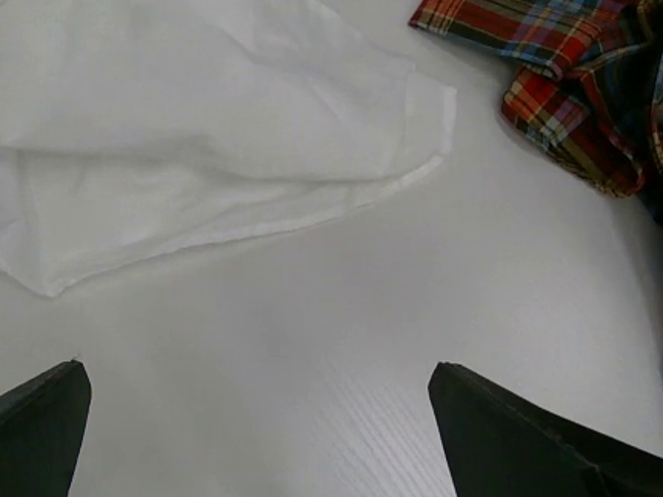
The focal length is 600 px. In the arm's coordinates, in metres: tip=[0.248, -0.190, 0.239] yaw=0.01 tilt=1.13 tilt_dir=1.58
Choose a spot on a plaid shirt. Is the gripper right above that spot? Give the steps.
Plaid shirt: at (628, 28)
Where the gripper would land: (266, 432)
Error right in the image ≈ 0.238 m
Error up in the image ≈ 0.261 m
Image right, in the arm's axes = (cos(yaw), sin(yaw)) = (cos(0.01), sin(0.01)) = (1.000, 0.010)
Image up, in the arm's axes = (-sin(yaw), cos(yaw)) = (-0.010, 1.000)
Move = error right · image right + error up · image up = 0.238 · (1.000, 0.010) + 0.261 · (-0.010, 1.000) = (0.235, 0.263) m
Goal = tip + move = (0.248, -0.190) + (0.235, 0.263) = (0.483, 0.073) m
Distance to move = √(0.235² + 0.263²) = 0.353 m
Lined up (within 0.02 m)? 0.353 ≥ 0.02, so no
